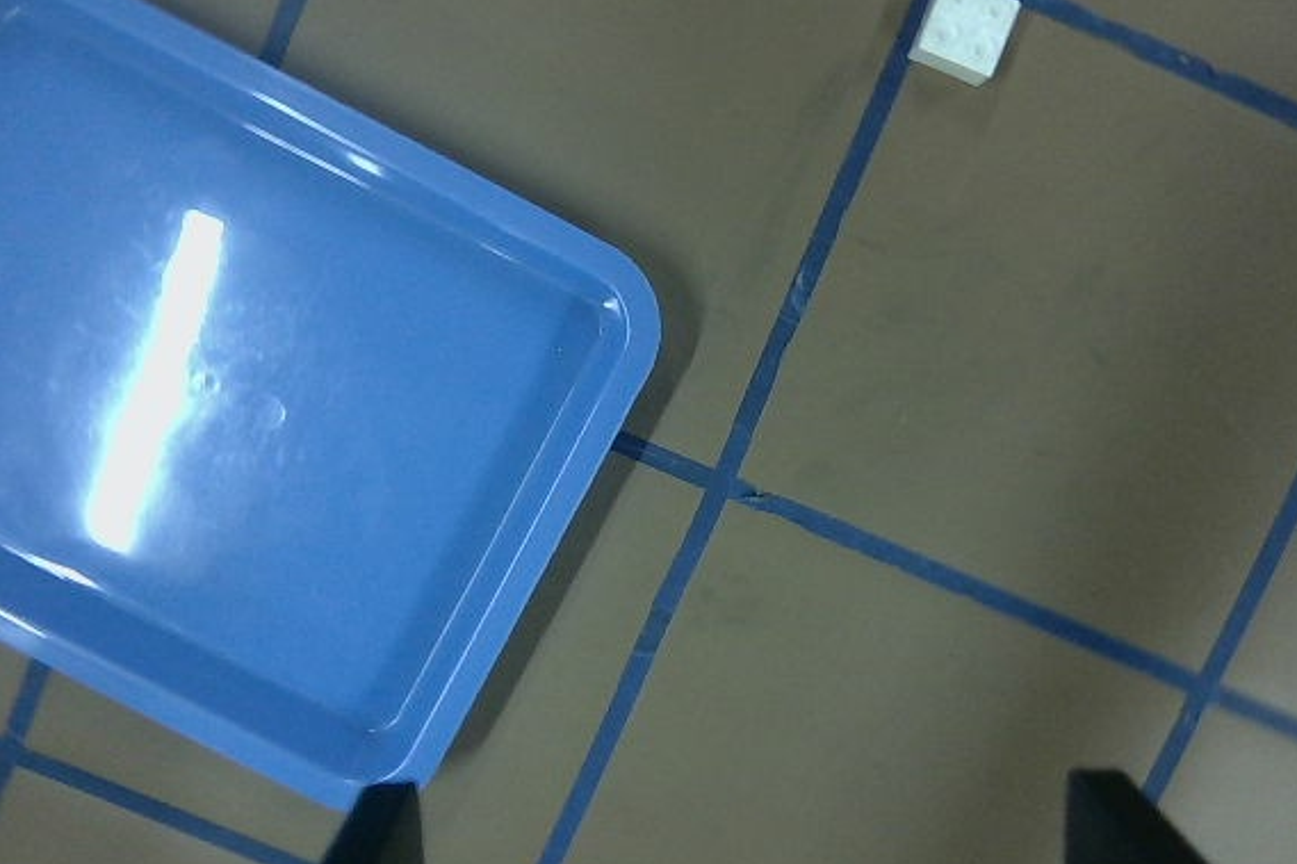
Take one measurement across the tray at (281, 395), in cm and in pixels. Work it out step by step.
Actual size ≈ 26.1 cm
Edge pixels: (32, 654), (319, 94)
Size in pixels = √((319 - 32)² + (654 - 94)²) = 629 px
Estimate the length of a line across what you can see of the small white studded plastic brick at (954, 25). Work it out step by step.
Actual size ≈ 3.4 cm
Edge pixels: (925, 13), (1003, 45)
Size in pixels = √((1003 - 925)² + (45 - 13)²) = 84 px
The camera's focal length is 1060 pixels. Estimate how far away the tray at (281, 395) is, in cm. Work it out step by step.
Distance = focal length · actual size / size in pixels = 1060 · 26.1 / 629 = 44.0 cm
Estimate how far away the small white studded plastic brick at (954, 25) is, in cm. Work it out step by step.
Distance = focal length · actual size / size in pixels = 1060 · 3.4 / 84 = 42.9 cm
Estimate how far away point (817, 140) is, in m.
0.449
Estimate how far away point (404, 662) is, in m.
0.475
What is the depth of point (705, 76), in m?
0.446
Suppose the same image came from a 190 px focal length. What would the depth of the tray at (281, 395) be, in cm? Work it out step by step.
Distance = focal length · actual size / size in pixels = 190 · 26.1 / 629 = 7.9 cm
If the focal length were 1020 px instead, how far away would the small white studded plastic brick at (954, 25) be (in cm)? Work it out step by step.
Distance = focal length · actual size / size in pixels = 1020 · 3.4 / 84 = 41.3 cm
